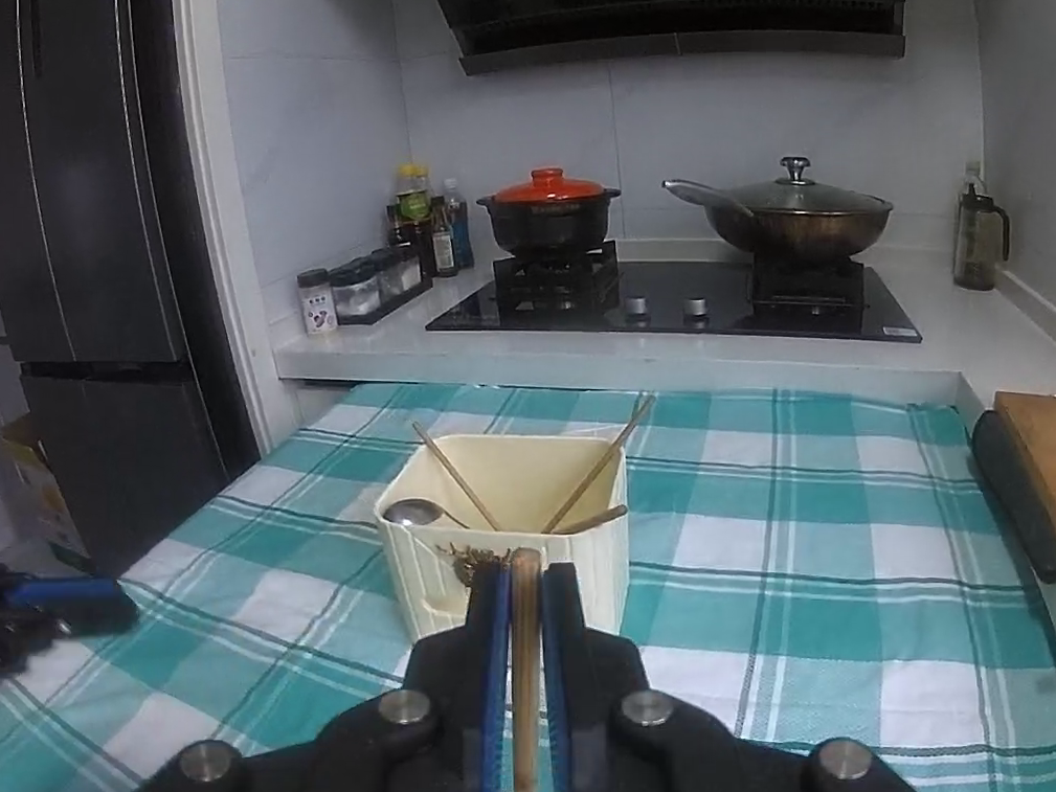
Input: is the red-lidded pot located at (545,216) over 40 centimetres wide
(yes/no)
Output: no
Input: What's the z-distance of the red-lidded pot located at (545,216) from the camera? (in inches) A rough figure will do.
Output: 40
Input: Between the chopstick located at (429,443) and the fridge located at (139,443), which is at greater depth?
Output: fridge
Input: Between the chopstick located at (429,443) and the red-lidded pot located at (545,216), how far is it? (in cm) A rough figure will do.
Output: 62
